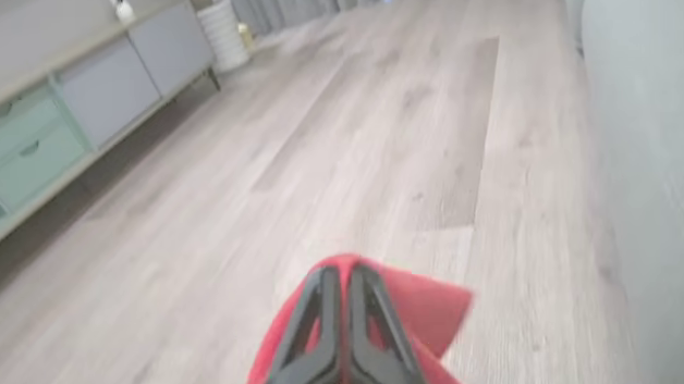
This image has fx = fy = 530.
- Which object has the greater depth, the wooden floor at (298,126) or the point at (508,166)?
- The wooden floor at (298,126).
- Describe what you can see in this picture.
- A dark gripper at the bottom of the view is at a piece of red fabric, above a pale wood-look floor. On the left is a low cabinet with grey and pale green fronts, and a white ribbed container stands past its far end. Grey curtains hang in the background, and a plain pale surface runs along the right side.
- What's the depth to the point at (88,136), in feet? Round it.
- 7 feet.
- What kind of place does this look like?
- It looks like a room inside a home.
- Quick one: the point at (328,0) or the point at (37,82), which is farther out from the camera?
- The point at (328,0).
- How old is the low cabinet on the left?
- Can't tell from the photo.
